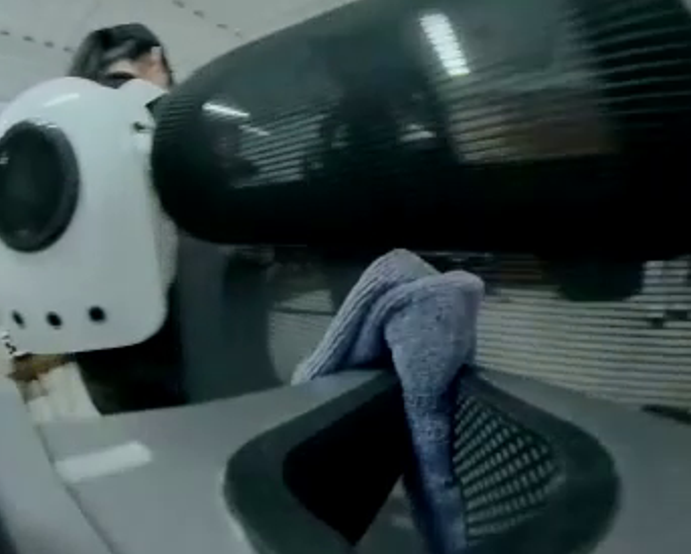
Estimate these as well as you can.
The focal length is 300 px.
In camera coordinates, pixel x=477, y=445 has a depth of 85 millimeters.
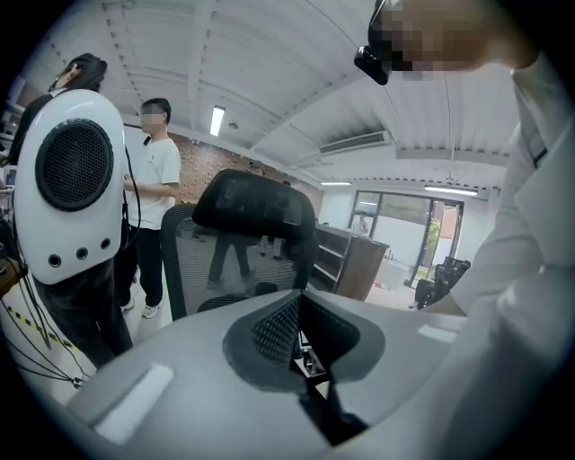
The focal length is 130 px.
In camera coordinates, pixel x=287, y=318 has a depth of 83 millimeters.
